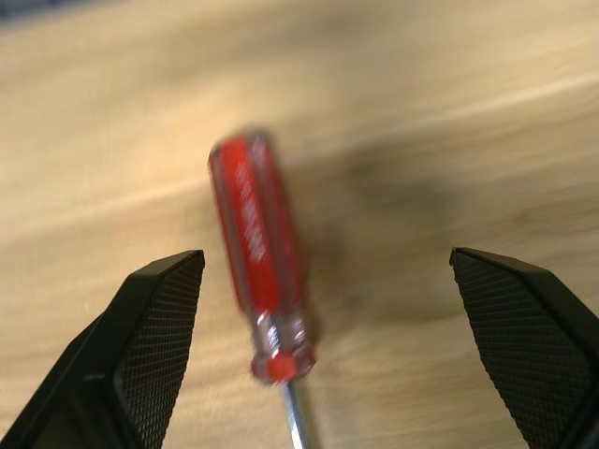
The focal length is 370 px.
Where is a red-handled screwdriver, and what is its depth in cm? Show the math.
Pixel: (258, 247)
Edges: (236, 297), (305, 283)
Size in pixels = sqrt((305 - 236)**2 + (297 - 283)**2) = 70 px
Physical size ~ 2.6 cm
Depth = focal length * physical size / size in pixels = 370 * 2.6 / 70 = 13.7 cm
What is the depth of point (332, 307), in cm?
13.8
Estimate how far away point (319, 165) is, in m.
0.148
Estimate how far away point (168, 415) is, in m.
0.075
